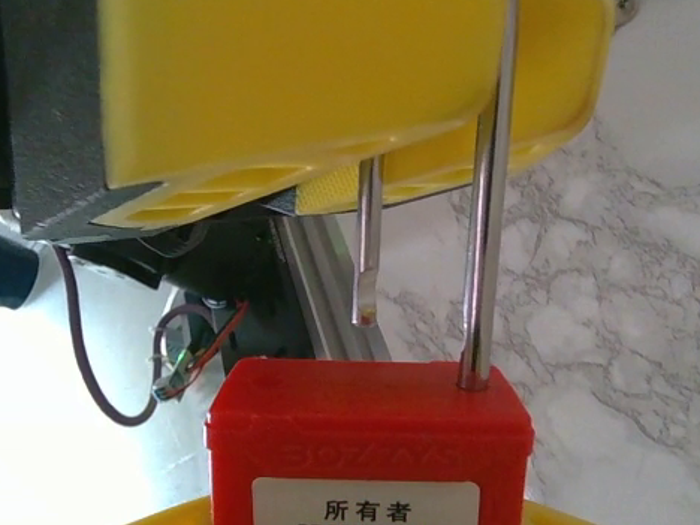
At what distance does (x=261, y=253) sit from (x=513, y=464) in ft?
1.18

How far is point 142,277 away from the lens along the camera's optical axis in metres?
0.35

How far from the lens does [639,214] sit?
261 millimetres

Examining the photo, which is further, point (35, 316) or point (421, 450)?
point (35, 316)

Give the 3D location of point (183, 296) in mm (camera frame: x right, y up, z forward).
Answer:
(-136, -28, 482)

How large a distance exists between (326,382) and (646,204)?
0.23 m

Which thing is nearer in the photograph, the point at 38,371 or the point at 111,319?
the point at 111,319

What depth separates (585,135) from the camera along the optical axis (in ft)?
0.97

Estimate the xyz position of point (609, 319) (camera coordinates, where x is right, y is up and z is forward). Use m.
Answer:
(0.113, -0.025, 0.252)

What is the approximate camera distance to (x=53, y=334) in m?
0.64

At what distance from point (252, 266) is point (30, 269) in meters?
0.45

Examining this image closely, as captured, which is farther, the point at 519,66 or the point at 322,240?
the point at 322,240

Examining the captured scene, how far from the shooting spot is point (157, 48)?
51 mm

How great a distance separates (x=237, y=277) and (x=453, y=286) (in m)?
0.16

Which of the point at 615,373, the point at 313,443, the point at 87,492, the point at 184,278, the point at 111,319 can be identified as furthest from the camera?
the point at 111,319

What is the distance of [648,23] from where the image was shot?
295mm

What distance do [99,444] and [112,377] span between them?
0.06 metres

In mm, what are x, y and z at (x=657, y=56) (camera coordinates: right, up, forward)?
(147, 99, 286)

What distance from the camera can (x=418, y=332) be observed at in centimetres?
31.6

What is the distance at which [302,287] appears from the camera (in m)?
0.39

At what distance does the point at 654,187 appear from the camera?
0.26 metres

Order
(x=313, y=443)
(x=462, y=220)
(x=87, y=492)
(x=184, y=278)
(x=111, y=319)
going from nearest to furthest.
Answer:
(x=313, y=443), (x=462, y=220), (x=184, y=278), (x=87, y=492), (x=111, y=319)

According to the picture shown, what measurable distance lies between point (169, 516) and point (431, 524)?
38 mm
